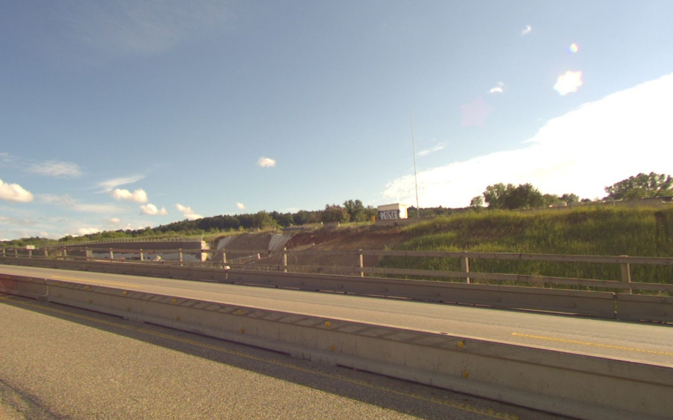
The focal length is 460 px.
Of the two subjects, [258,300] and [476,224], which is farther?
[476,224]

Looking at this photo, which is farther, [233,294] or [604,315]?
[233,294]

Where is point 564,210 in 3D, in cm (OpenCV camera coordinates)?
(2199, 10, 4759)

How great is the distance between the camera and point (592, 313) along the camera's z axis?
10070mm

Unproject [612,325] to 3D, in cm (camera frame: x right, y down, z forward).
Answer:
(489, 201, 875)

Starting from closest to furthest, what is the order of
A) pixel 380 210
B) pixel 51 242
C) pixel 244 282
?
pixel 244 282 → pixel 51 242 → pixel 380 210

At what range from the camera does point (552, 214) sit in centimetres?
4792

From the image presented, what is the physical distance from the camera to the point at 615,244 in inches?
1568

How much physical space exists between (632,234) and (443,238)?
54.8 ft

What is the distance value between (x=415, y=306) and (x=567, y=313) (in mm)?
3076

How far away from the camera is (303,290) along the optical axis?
14.4m

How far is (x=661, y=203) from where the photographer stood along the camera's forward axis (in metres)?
44.2

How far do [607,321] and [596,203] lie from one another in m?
41.1

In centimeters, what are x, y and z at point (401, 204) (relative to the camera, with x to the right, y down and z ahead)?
(1076, -79, 7985)

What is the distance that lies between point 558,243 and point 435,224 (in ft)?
51.5

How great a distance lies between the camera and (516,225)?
48698 millimetres

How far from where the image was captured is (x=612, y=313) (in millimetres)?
9789

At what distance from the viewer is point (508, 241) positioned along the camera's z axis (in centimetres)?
4626

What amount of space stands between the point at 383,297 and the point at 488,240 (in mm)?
37960

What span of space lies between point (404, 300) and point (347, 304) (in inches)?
84.9

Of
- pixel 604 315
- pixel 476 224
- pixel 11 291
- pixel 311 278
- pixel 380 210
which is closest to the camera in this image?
pixel 604 315

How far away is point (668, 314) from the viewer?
9.38m
